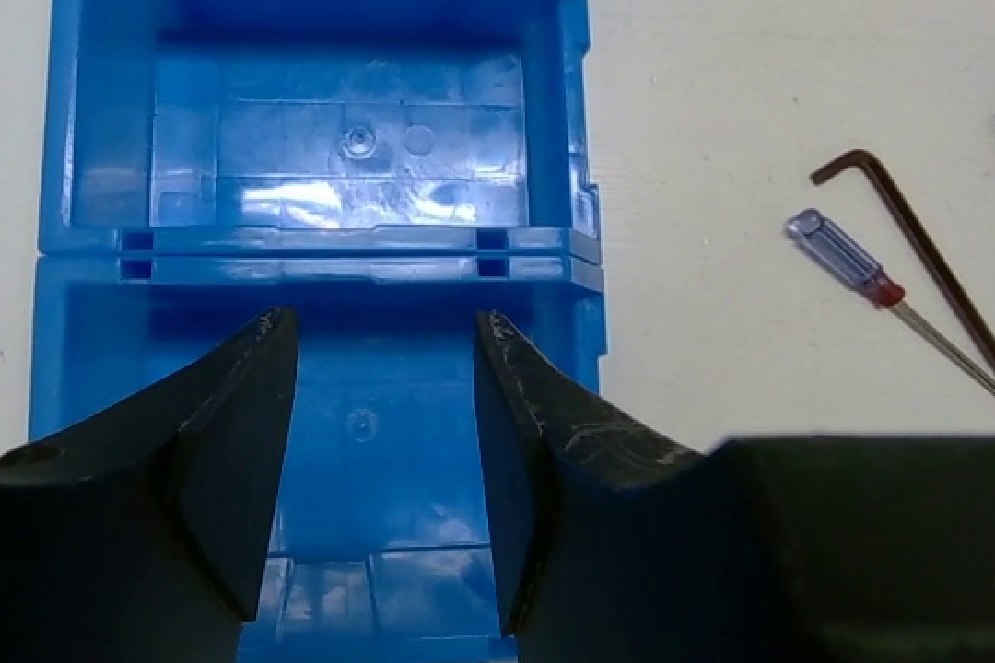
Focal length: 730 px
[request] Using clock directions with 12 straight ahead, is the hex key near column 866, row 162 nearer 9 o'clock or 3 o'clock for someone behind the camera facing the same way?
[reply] 3 o'clock
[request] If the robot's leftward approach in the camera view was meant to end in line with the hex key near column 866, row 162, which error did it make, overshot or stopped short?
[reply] overshot
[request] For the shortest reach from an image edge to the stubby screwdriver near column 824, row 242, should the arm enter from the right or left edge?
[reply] right
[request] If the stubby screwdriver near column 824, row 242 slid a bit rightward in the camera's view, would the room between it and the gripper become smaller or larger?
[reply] larger
